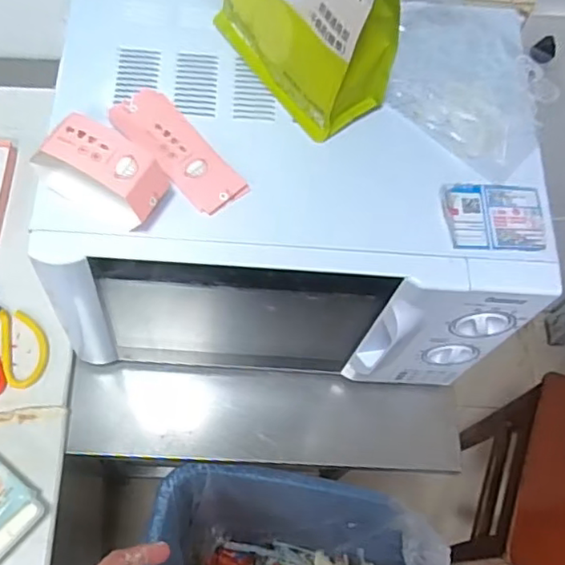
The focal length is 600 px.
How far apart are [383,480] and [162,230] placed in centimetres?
117.1

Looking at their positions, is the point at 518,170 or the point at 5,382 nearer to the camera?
the point at 518,170

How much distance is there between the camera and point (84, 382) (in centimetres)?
70.4

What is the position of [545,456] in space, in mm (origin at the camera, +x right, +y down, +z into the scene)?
(501, 341, 1185)

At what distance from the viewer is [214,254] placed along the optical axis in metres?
0.518

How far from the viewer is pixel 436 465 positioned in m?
0.736

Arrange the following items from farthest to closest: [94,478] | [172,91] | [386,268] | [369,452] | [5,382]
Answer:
[94,478] → [369,452] → [5,382] → [172,91] → [386,268]

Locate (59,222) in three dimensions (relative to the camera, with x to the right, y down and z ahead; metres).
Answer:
(-0.189, -0.049, 0.500)

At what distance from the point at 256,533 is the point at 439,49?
3.568ft

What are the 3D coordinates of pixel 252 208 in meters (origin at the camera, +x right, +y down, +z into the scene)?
(-0.028, -0.061, 0.536)

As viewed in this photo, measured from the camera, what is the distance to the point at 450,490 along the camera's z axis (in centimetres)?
144.4

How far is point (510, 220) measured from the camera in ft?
1.835

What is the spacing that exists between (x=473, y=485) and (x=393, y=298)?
3.441ft

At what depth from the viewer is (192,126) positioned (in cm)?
55.8

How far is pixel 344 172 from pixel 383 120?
2.46 inches

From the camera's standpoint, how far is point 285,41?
0.544 metres

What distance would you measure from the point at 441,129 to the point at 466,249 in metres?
0.119

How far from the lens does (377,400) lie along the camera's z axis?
0.753m

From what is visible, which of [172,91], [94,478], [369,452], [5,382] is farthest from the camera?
[94,478]

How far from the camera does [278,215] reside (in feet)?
1.771

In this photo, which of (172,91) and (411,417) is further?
(411,417)

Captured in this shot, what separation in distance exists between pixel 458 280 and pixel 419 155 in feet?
0.395

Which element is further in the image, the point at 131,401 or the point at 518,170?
the point at 131,401
